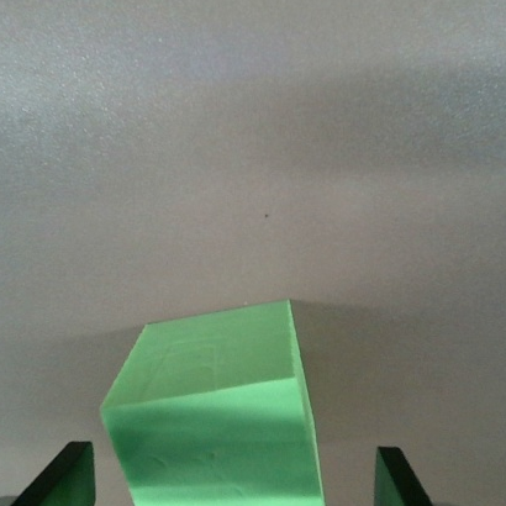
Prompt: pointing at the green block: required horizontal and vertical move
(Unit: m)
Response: 0.007 left; 0.025 up

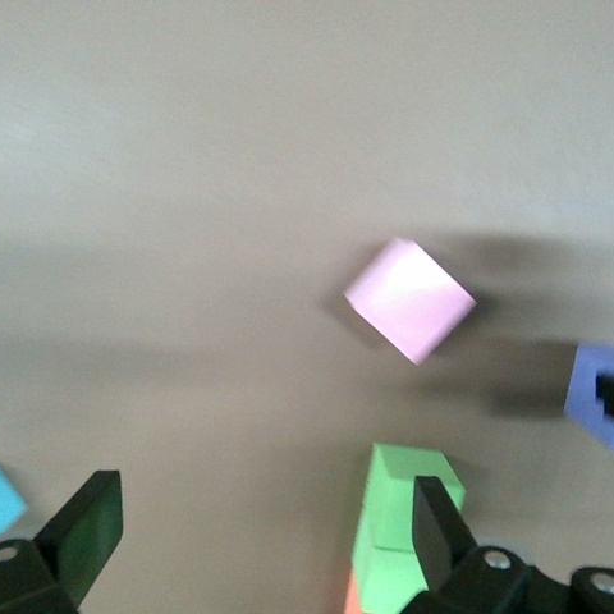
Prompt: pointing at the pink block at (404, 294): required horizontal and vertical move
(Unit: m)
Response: 0.084 right; 0.058 up

